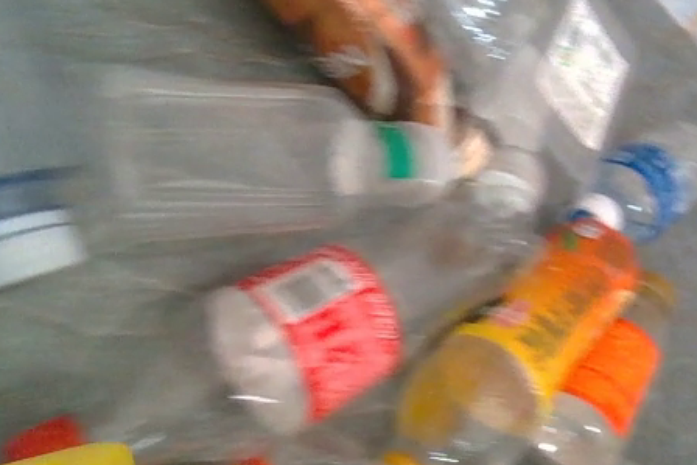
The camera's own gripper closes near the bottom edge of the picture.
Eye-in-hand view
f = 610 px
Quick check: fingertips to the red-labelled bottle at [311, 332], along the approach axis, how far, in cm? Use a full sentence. The remaining forward travel before the fingers are even with the red-labelled bottle at [311, 332] is 10.7 cm.
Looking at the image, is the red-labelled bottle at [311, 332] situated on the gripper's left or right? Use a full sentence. Relative to the gripper, the red-labelled bottle at [311, 332] is on the left.
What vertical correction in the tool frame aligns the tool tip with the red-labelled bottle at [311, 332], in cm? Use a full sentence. The up/down move of the end effector in its own frame that lines it up with the red-labelled bottle at [311, 332] is 5.2 cm down.
